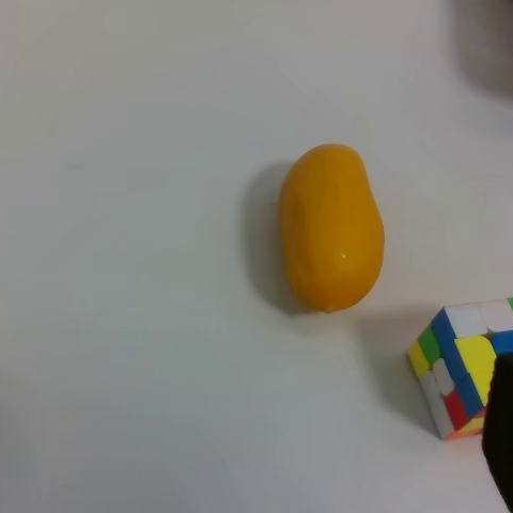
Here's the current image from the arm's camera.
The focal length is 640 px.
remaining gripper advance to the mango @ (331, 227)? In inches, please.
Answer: 5.6
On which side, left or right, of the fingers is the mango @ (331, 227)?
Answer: right
